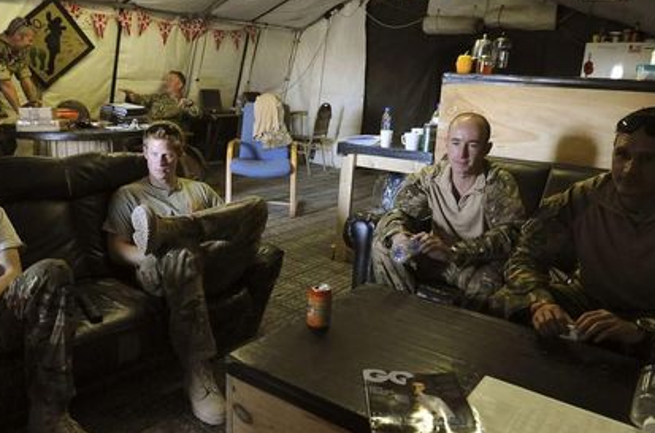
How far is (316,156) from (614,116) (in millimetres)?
5538

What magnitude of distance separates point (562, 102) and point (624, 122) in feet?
3.13

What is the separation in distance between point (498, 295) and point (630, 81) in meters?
1.16

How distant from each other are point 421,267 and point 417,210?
0.28 metres

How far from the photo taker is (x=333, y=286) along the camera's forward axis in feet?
11.1

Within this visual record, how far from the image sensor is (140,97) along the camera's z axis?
6.09 metres

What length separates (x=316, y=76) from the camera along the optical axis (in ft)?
26.1

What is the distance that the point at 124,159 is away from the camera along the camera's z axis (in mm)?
2458

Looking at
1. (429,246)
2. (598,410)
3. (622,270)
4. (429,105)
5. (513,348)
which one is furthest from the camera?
(429,105)

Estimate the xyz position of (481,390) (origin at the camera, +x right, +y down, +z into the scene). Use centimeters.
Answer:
(35, 40, 130)

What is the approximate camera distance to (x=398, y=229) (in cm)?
237

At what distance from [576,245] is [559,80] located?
964 millimetres

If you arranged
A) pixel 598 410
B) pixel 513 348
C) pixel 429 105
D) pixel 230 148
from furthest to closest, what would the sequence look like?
pixel 429 105
pixel 230 148
pixel 513 348
pixel 598 410

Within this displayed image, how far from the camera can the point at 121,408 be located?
195cm

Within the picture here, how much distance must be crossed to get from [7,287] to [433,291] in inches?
62.7

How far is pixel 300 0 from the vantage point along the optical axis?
7.04 meters

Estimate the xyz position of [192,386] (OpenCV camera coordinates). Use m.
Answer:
(-0.50, 0.63, 1.97)

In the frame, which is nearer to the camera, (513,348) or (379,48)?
(513,348)

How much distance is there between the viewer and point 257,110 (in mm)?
5058

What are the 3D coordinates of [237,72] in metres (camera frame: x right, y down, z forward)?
(-1.23, -1.92, 7.54)

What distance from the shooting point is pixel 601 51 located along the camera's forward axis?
583 centimetres

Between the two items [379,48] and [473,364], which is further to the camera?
[379,48]

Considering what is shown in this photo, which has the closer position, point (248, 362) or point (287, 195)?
point (248, 362)
